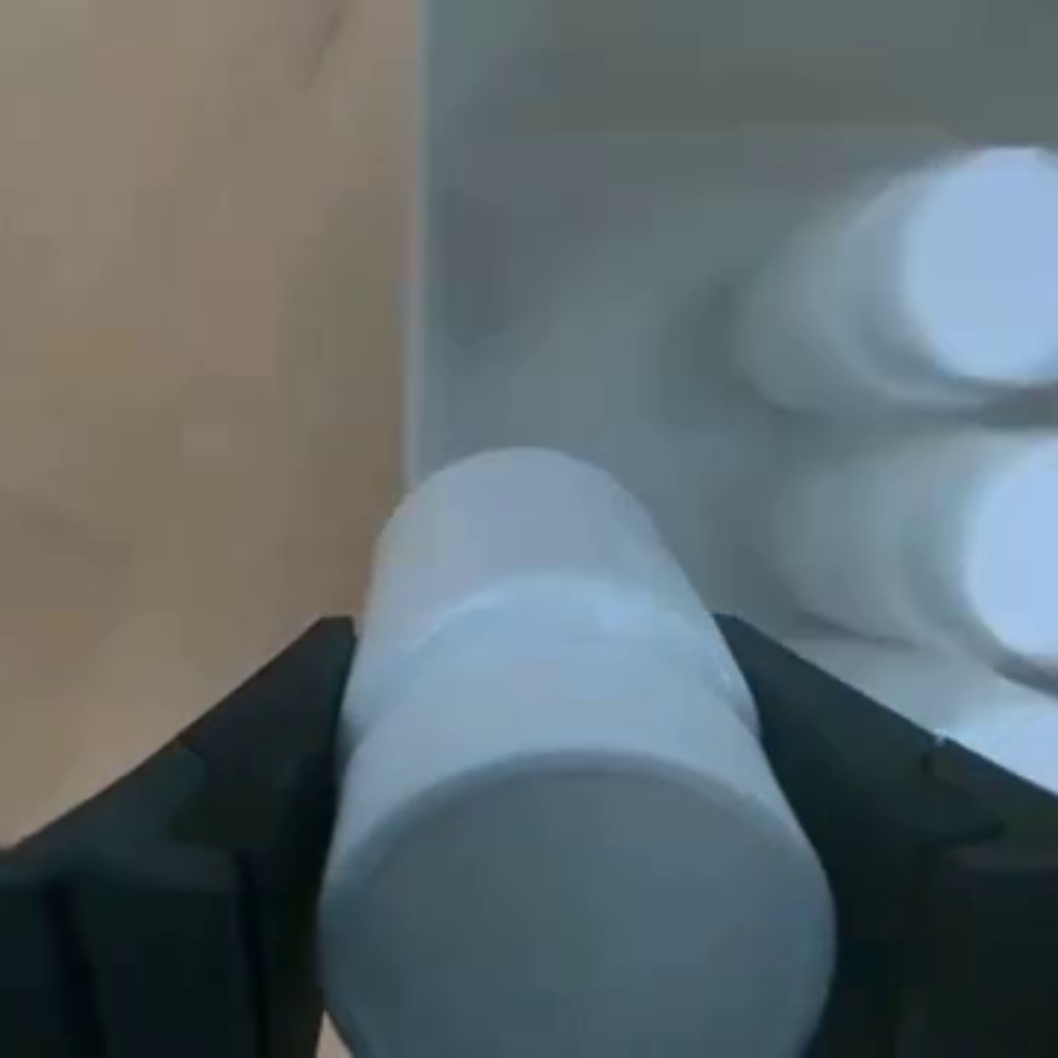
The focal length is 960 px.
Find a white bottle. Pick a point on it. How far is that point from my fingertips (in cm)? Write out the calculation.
Where the fingertips would meet: pixel (505, 689), depth ≈ 10.9 cm
White bottle: pixel (950, 295), depth ≈ 13.6 cm
Ahead = object depth − fingertip depth = 13.6 − 10.9 = 2.7 cm
Right of the fingertips ≈ 6.7 cm
Down from the fingertips ≈ -5.2 cm
Total distance = √(ahead² + right² + down²) = √(2.7² + 6.7² + (-5.2)²) = 8.9 cm
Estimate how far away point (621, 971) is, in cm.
6.3
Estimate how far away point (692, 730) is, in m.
0.063
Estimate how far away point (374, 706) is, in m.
0.076
